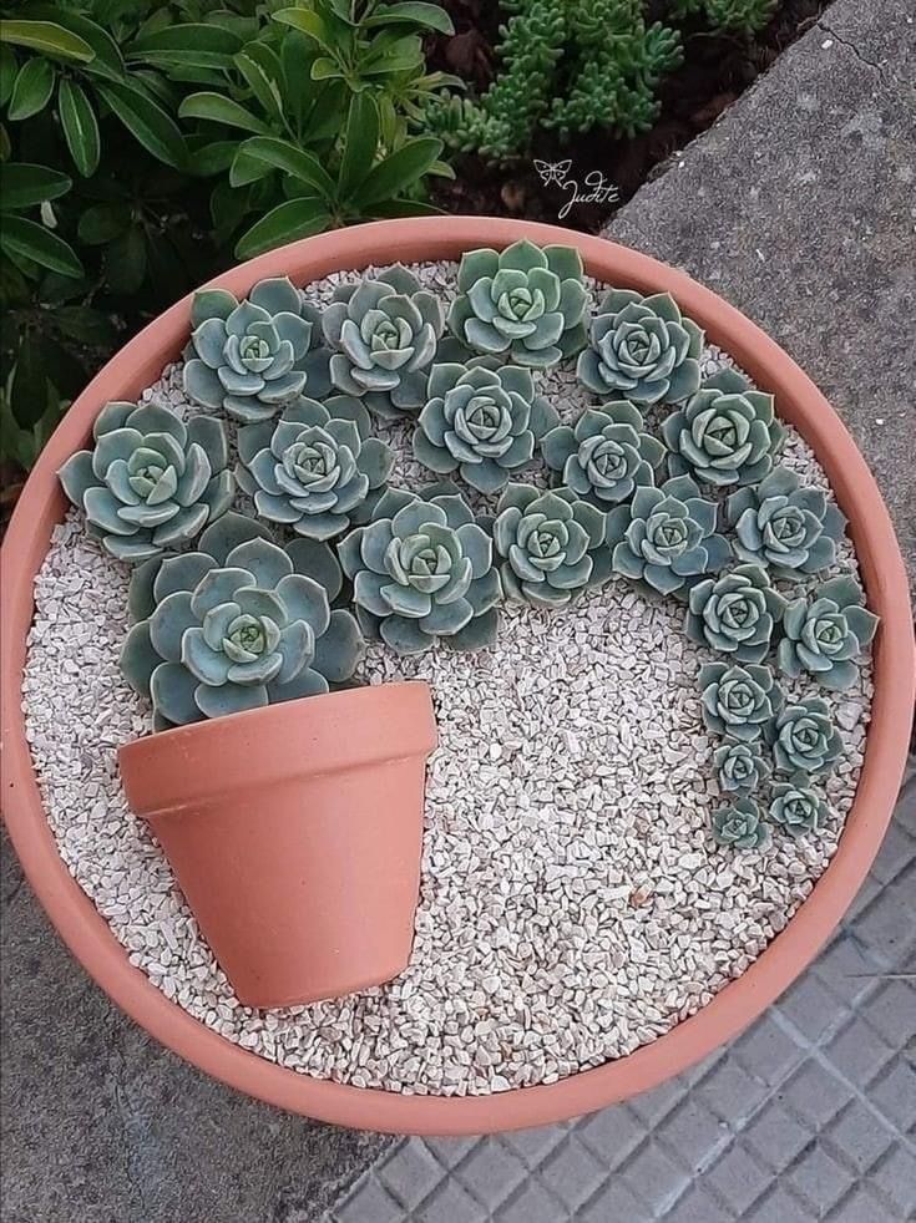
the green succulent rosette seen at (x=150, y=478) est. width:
7.6 cm
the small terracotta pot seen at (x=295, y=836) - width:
13.1 cm
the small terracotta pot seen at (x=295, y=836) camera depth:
74.5 cm
